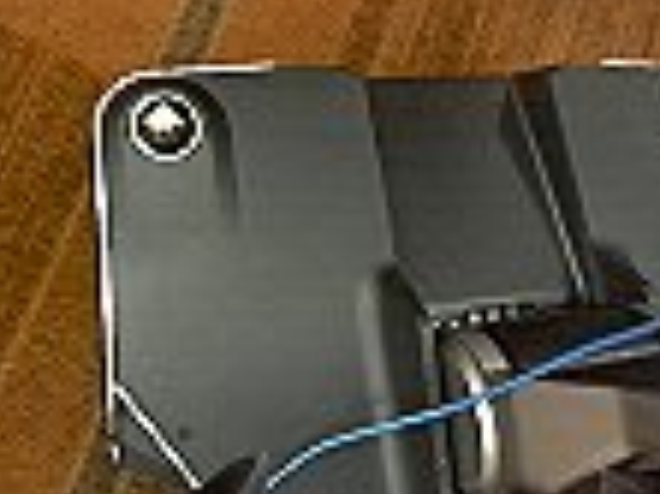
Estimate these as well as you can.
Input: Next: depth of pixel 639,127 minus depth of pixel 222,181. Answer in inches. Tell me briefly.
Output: Roughly 3.9 inches.
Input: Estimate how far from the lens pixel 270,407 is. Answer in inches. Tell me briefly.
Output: 15.8 inches, roughly.
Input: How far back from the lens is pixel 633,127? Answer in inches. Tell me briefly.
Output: Looks like 20.9 inches.
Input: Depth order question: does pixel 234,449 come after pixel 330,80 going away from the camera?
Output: No.
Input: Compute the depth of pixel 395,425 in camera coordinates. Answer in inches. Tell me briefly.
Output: Its depth is about 15.1 inches.
